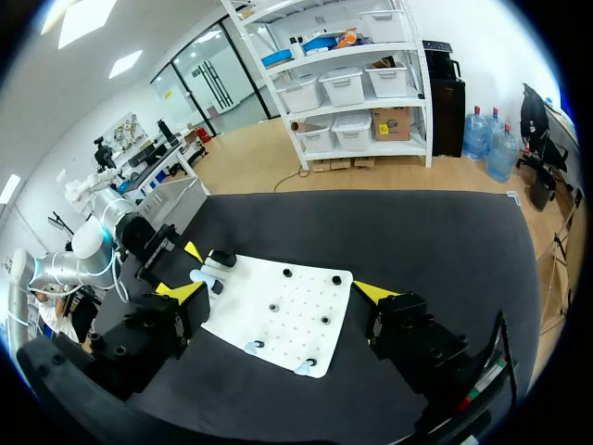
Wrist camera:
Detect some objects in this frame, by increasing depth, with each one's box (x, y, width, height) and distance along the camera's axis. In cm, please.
white perforated board: [202, 256, 151, 122]; 25.4 cm
white plastic storage bin: [366, 63, 42, 35]; 96.9 cm
white metal shelf: [287, 86, 138, 35]; 96.9 cm
white plastic storage bin: [319, 67, 45, 40]; 106.5 cm
blue plastic tray: [261, 49, 32, 18]; 111.4 cm
white plastic storage bin: [277, 75, 45, 38]; 123.8 cm
white metal shelf: [305, 131, 121, 30]; 126.7 cm
cardboard box: [372, 108, 38, 33]; 127.1 cm
white plastic storage bin: [332, 110, 40, 41]; 133.8 cm
cardboard box: [354, 157, 21, 11]; 153.6 cm
white plastic storage bin: [296, 115, 40, 38]; 155.3 cm
cardboard box: [331, 159, 20, 11]; 168.6 cm
cardboard box: [311, 159, 20, 13]; 175.5 cm

